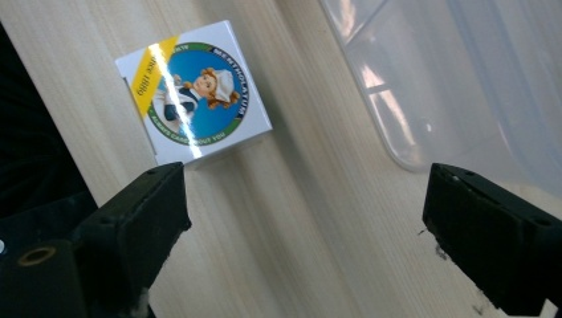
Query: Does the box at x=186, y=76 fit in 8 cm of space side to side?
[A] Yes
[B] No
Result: A
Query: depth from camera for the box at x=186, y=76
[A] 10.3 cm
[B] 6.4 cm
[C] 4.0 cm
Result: A
